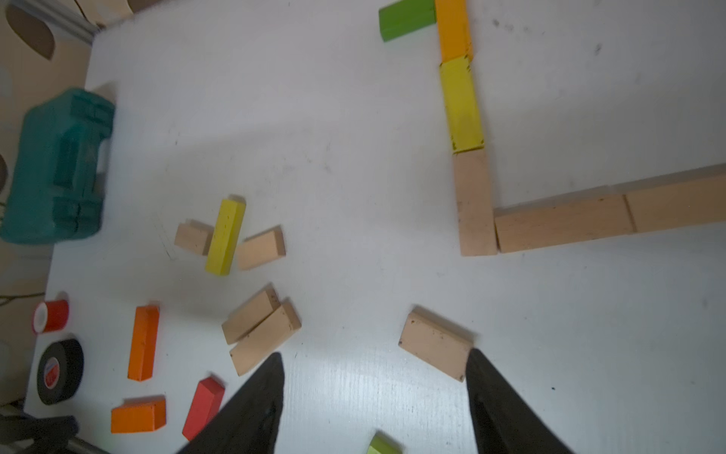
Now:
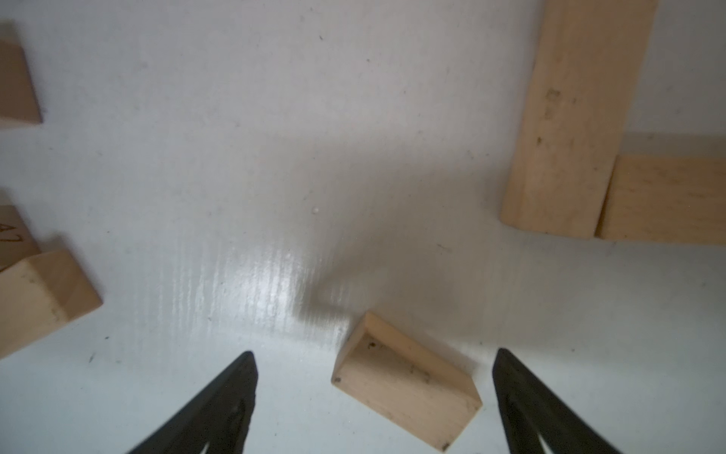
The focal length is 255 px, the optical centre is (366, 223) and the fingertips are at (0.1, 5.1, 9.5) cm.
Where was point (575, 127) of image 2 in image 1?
[472, 212]
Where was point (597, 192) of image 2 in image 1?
[491, 234]
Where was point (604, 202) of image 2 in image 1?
[496, 237]
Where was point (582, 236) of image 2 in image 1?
[493, 253]
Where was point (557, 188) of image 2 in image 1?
[473, 236]
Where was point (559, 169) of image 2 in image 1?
[471, 229]
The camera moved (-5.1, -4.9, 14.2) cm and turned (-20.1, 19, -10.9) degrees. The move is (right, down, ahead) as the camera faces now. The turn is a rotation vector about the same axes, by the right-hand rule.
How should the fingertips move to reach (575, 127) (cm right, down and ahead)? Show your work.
In image 1: (472, 212)
Lens distortion: small
Without the rotation = (472, 212) rotated by (20.1, -19, 10.9) degrees = (394, 134)
Parallax in x = 394 - 575 = -181 px
Pixels from centre = 394 - 366 = 28 px
Depth = (focal length * move right - pixels from centre * move ahead) / parallax = (255 * (-5.1) - 28 * 14.2) / (-181) = (-1300.5 - 397.6) / (-181) = -1698.1 / (-181) = 9.4 cm
Right of the camera: about 7.7 cm
Down from the camera: about -3.3 cm
From the fingertips = (right, down, depth) - fingertips = (7.7, -3.3, 9.4) - (0.1, 5.1, 9.5) = (7.6, -8.4, -0.1) cm
Is that point where the fingertips would close? no
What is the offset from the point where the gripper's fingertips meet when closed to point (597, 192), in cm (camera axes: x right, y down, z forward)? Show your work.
In image 1: (491, 234)
Lens distortion: small
Without the rotation = (491, 234) rotated by (20.1, -19, 10.9) degrees = (404, 160)
Parallax in x = 404 - 597 = -193 px
Pixels from centre = 404 - 366 = 38 px
Depth = (focal length * move right - pixels from centre * move ahead) / parallax = (255 * (-5.1) - 38 * 14.2) / (-193) = (-1300.5 - 539.6) / (-193) = -1840.1 / (-193) = 9.5 cm
Right of the camera = (x - centre x) * depth / focal length = (597 - 366) * 9.5 / 255 = 8.6 cm
Down from the camera = (y - centre y) * depth / focal length = (192 - 223) * 9.5 / 255 = -1.2 cm
From the fingertips = (right, down, depth) - fingertips = (8.6, -1.2, 9.5) - (0.1, 5.1, 9.5) = (8.5, -6.3, 0.0) cm
Is that point where the fingertips would close? no
